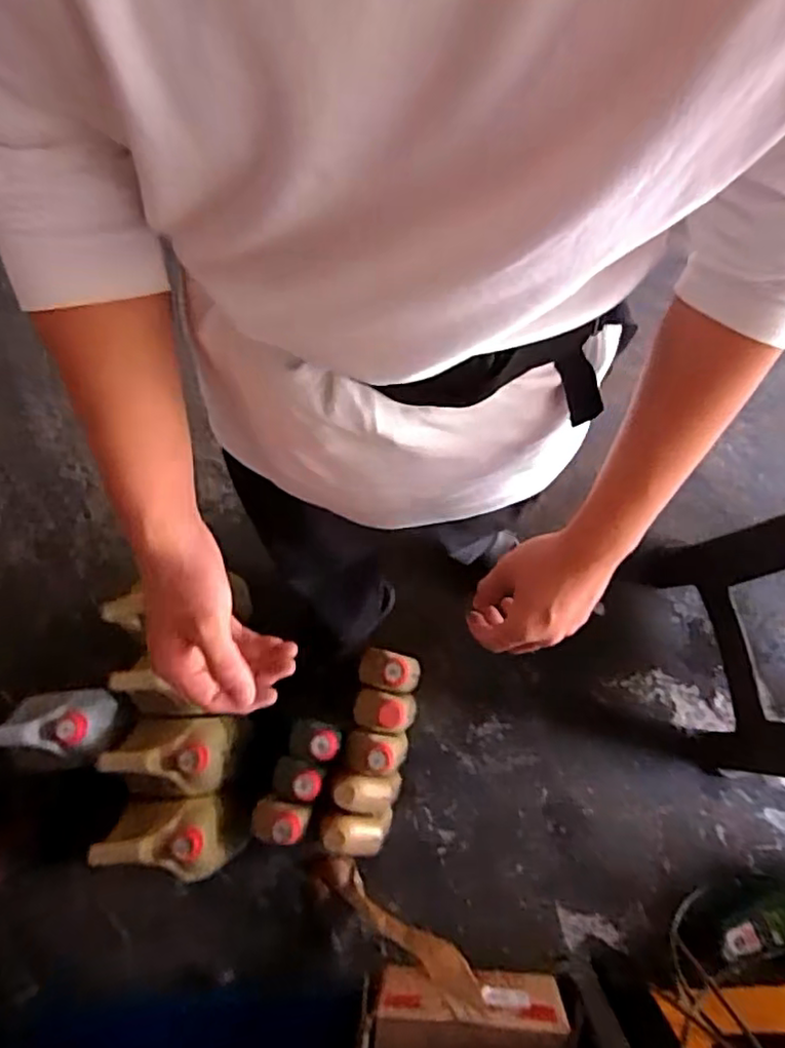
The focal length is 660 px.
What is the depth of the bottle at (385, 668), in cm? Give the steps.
Endpoints: (359, 663), (420, 677)
Real size ≈ 11.6 cm
Apparent size = √((420 − 359)² + (677 − 663)²) = 63 px
Distance = focal length × real size / apparent size = 660 × 11.6 / 63 = 121.5 cm
